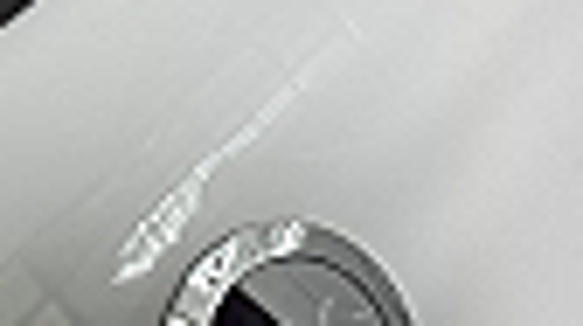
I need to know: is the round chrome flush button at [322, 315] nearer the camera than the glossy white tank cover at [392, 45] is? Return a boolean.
True
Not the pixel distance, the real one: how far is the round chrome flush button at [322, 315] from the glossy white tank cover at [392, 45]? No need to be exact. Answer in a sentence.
Between the round chrome flush button at [322, 315] and the glossy white tank cover at [392, 45], the distance is 73 millimetres.
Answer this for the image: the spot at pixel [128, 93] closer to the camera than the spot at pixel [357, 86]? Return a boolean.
True
